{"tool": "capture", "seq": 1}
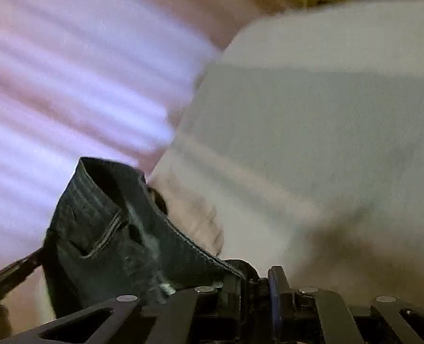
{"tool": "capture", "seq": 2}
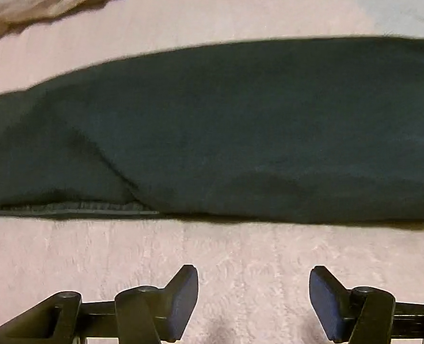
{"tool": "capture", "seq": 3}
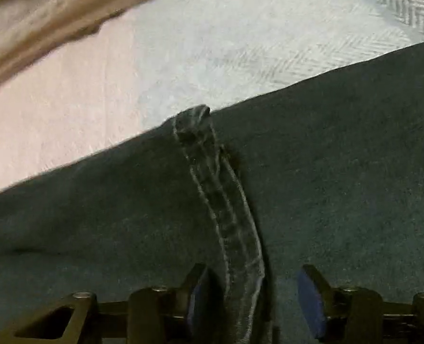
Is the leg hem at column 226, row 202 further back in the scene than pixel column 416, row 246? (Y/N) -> Y
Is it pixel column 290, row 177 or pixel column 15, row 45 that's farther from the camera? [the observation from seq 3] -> pixel column 15, row 45
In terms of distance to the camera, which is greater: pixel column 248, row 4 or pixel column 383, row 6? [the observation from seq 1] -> pixel column 248, row 4
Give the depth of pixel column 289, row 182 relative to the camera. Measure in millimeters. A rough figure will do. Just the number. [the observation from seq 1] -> 695
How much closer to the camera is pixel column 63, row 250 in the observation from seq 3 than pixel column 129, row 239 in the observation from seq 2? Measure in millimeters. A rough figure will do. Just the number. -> 113
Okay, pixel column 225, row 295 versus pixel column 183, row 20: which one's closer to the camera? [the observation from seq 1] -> pixel column 225, row 295
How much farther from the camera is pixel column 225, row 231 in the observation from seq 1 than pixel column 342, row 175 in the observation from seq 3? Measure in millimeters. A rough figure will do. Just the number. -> 683
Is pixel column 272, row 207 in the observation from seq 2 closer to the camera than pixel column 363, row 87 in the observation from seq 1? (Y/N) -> Y
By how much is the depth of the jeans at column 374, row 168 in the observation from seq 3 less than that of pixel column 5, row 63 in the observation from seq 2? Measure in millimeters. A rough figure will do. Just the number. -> 357
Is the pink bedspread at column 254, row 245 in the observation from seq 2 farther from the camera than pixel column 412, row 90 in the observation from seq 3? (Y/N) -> Y
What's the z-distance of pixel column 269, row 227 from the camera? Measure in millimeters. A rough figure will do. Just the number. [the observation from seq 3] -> 131
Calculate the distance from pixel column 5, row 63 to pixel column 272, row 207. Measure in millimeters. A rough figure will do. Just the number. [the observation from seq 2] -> 482
